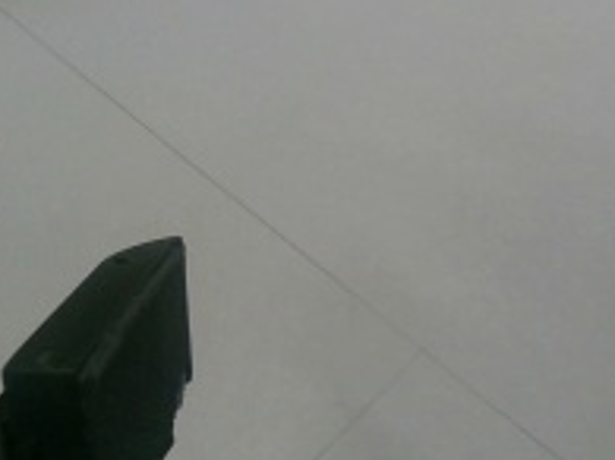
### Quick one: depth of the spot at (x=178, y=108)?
around 0.274 m

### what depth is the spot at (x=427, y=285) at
around 0.207 m

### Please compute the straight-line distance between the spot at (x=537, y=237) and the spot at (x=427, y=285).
around 0.038 m

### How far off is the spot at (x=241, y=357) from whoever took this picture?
around 0.206 m

